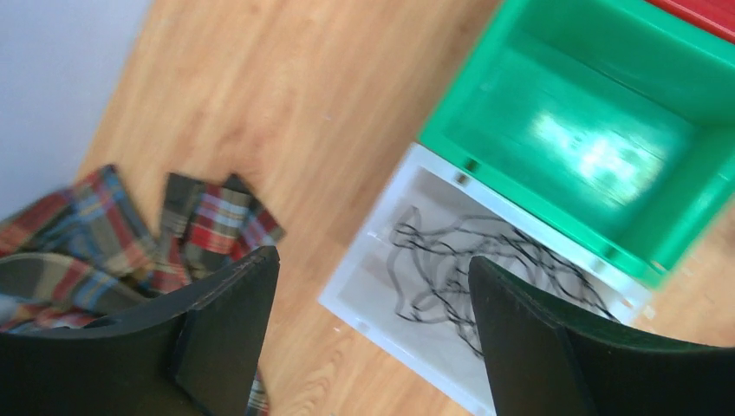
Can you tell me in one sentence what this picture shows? Two dark gripper fingers hang over a wood-grain surface with an empty green bin, a white bin holding thin dark strands, part of something red in the corner, and plaid fabric on the left.
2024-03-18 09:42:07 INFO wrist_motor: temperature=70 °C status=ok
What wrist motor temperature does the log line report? The log reports a wrist motor temperature of 70 °C.
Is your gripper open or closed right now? Open
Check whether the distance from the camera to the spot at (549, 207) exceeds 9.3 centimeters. Yes.
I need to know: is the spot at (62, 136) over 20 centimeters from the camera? Yes.
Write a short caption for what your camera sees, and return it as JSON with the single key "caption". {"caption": "Coloured bins and plaid fabric on a wooden surface, seen past two dark gripper fingers"}
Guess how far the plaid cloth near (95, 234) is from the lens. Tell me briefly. It's about 35.6 centimeters away.
